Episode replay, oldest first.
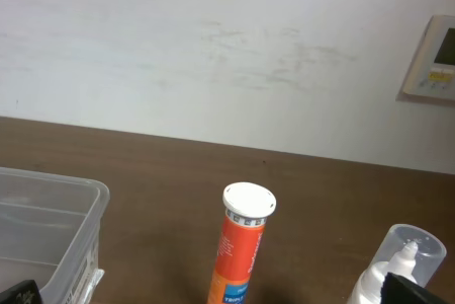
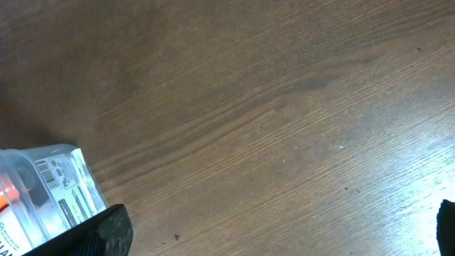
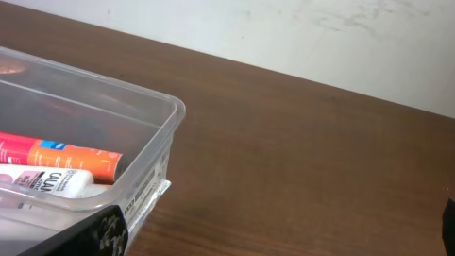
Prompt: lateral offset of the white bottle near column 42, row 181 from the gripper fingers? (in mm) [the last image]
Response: Left: 183 mm.

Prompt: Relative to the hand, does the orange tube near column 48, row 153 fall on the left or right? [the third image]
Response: Left.

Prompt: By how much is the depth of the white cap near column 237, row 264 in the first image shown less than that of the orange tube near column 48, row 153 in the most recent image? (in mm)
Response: 47 mm.

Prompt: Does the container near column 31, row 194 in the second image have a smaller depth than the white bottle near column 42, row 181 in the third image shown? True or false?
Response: True.

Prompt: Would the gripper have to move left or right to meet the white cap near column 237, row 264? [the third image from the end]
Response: Right.

